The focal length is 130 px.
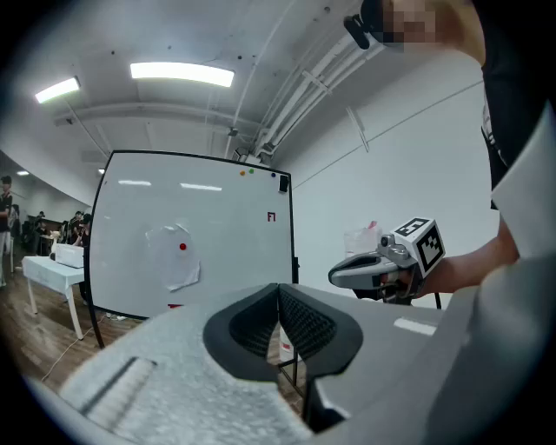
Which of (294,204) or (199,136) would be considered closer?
(294,204)

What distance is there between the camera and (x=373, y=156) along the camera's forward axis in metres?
0.980

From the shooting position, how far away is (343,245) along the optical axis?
123.5 centimetres

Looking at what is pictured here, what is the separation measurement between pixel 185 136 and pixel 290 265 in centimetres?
331.2

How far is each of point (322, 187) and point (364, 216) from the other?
656 millimetres

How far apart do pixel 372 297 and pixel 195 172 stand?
2.855 feet

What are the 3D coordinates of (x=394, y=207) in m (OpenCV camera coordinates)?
(0.912, -0.105, 0.827)

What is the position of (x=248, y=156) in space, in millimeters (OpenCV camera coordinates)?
(-596, -1255, 2394)

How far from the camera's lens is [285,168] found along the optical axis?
2.365m

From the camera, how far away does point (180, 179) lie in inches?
23.42

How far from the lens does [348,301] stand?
6.3 cm

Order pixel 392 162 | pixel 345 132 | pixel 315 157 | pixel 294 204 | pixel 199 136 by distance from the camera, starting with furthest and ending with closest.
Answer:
1. pixel 199 136
2. pixel 294 204
3. pixel 315 157
4. pixel 345 132
5. pixel 392 162

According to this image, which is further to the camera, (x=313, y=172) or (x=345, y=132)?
(x=313, y=172)

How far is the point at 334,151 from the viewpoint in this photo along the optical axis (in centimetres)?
138.9

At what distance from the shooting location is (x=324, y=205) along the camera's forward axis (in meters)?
1.513

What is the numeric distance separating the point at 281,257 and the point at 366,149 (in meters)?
1.253

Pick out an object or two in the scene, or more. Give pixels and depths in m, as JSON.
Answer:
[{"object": "paper", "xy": [172, 256], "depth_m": 0.518}]

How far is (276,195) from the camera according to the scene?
0.831 meters
